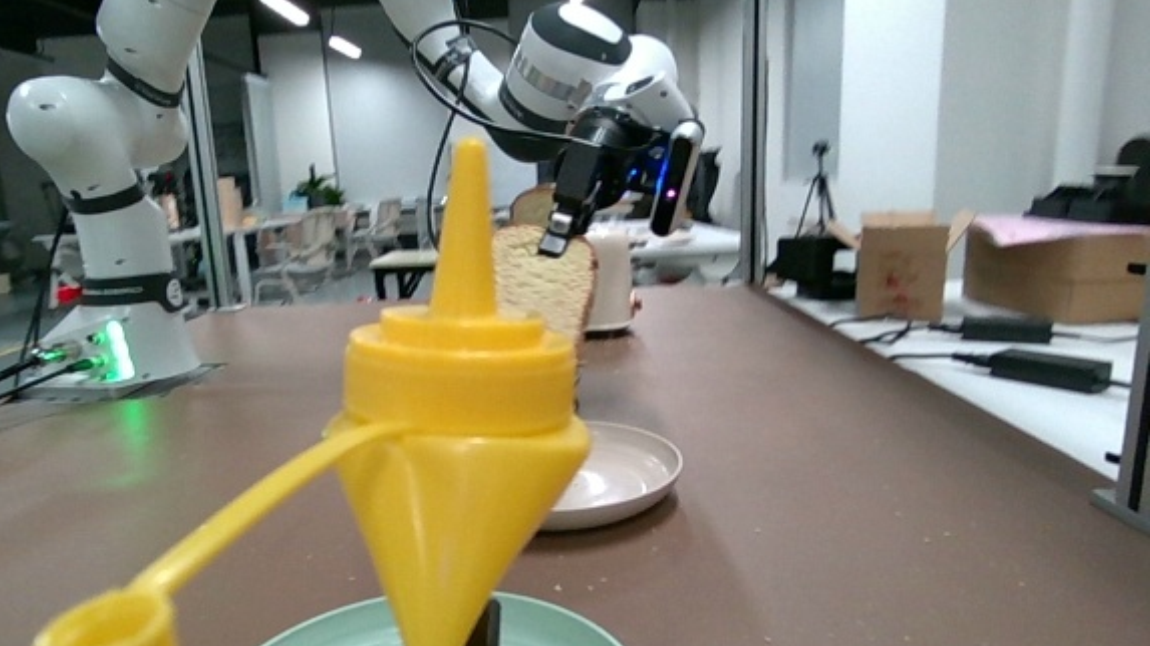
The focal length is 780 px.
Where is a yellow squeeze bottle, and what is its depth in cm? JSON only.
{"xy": [452, 494], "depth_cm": 11.4}
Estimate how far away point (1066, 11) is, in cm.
253.8
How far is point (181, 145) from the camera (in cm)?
105.6
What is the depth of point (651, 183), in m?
0.72
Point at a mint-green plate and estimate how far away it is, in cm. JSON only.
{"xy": [344, 644], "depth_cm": 40.2}
